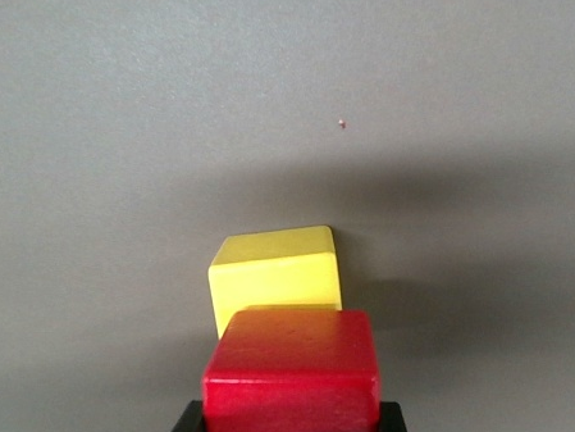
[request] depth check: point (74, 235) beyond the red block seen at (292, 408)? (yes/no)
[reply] yes
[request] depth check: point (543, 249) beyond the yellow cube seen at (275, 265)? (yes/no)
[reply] yes
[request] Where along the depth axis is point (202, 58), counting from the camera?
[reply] About 22 centimeters from the camera.
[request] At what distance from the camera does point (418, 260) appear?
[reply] 24 centimeters, roughly.
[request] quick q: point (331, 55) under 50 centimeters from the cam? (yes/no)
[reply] yes
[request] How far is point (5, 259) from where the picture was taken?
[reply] 24 centimeters from the camera.
